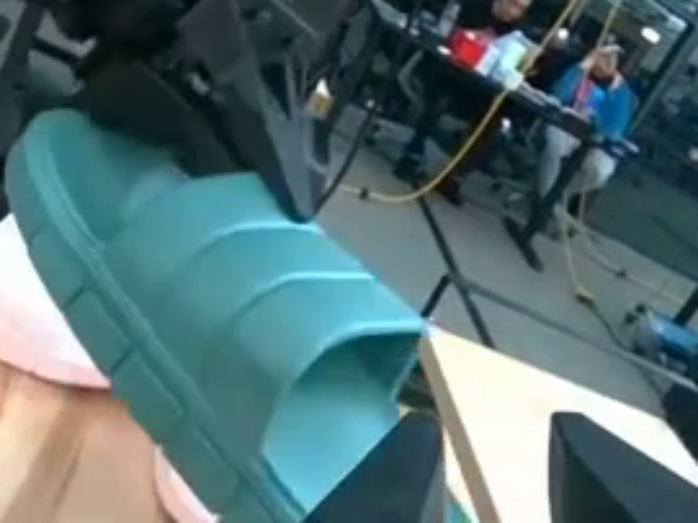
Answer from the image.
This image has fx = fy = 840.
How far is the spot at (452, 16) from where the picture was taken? Approx. 4.37 m.
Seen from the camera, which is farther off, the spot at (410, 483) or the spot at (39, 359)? The spot at (39, 359).
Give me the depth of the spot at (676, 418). Approx. 3.56 m.
